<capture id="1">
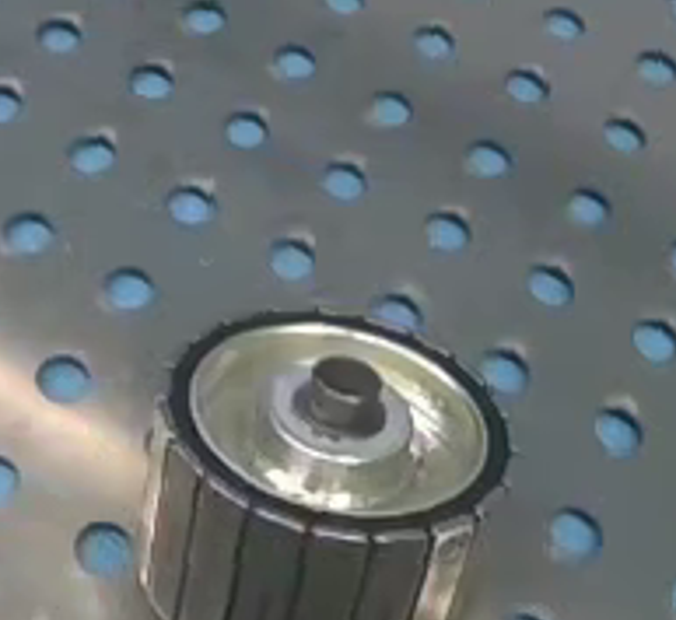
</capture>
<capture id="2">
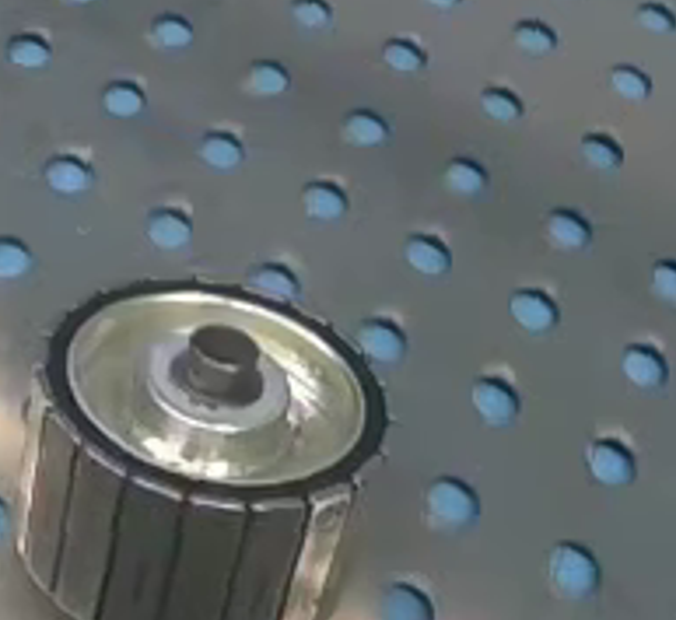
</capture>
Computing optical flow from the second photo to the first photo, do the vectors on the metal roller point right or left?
Right

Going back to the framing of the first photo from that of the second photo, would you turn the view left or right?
Left

